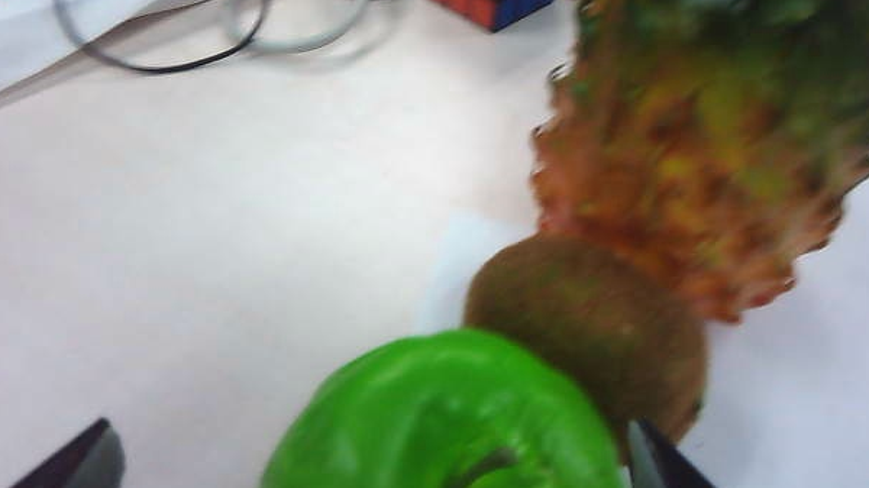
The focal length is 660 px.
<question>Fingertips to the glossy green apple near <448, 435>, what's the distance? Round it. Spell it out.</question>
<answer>Four centimetres.</answer>
